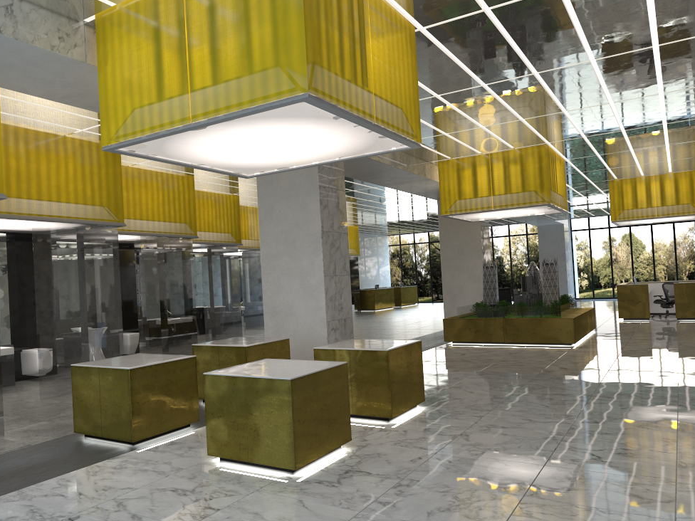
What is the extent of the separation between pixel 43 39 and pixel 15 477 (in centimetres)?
552

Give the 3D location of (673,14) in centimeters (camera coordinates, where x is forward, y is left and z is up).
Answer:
(1038, -460, 358)

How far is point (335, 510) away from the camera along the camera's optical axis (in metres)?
6.06

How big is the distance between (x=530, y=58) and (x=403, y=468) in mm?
7584

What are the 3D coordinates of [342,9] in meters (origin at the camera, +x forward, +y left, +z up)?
(7.15, 0.07, 2.84)

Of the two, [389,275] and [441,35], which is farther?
[389,275]

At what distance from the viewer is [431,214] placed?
38638 mm

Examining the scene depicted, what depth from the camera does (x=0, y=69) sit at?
7.47 m

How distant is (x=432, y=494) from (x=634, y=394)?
22.4 ft

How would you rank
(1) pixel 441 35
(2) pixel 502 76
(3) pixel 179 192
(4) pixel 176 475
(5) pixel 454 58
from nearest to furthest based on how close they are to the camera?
(4) pixel 176 475, (1) pixel 441 35, (5) pixel 454 58, (2) pixel 502 76, (3) pixel 179 192

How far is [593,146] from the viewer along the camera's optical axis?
812 inches

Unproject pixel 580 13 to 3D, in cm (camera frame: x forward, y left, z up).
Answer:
(984, -322, 352)

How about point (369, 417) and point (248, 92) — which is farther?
point (369, 417)

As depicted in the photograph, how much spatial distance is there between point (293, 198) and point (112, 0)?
23.6 ft

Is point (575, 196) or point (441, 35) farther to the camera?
point (575, 196)

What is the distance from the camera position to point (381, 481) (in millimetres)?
6994

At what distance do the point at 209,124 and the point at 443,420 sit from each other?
595 centimetres

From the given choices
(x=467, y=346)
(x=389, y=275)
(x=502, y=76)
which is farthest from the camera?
(x=389, y=275)

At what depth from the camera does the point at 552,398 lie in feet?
38.8

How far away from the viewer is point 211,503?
20.1 ft

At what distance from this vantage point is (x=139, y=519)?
5.60m

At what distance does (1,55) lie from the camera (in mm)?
7040

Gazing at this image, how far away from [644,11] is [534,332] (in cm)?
1148
